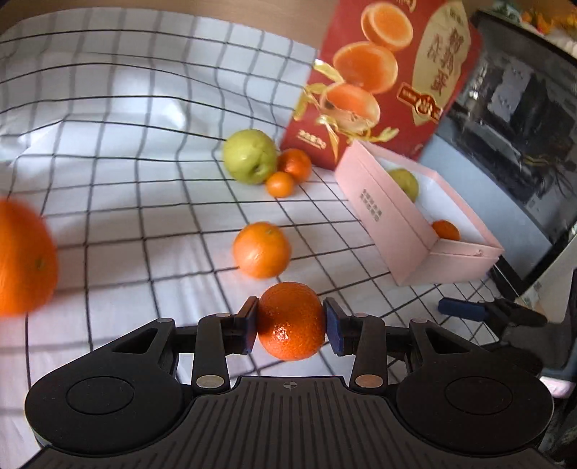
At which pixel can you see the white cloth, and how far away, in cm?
(127, 162), 23.5 cm

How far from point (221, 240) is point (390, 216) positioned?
17.4cm

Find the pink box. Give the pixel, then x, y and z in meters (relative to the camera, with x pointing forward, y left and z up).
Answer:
(414, 223), at (0.243, -0.122, 0.014)

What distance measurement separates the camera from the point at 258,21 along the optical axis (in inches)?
10.68

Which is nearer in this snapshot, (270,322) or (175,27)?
(270,322)

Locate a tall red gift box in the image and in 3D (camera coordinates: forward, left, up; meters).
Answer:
(389, 72), at (0.297, -0.135, 0.224)

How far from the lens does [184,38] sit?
24.6 centimetres

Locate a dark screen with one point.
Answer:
(522, 119)

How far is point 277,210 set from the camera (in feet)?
0.898

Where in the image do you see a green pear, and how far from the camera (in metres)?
(250, 155), 0.252 metres

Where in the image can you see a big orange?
[24,257]

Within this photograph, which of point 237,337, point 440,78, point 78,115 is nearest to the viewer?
point 237,337

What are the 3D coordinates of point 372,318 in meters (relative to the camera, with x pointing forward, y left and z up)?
(0.097, -0.032, -0.031)

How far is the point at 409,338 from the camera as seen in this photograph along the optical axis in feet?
0.267

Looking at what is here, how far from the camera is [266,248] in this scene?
18.3 centimetres

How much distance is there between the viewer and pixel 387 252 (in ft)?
0.901

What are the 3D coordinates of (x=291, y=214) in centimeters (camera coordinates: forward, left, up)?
(27.9, -0.2, 2.5)

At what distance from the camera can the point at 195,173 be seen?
0.887 ft

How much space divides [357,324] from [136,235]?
17.1 cm

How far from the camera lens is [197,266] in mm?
188

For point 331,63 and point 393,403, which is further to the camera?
point 331,63

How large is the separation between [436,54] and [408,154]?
0.179 metres

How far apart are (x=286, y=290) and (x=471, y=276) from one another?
316 mm
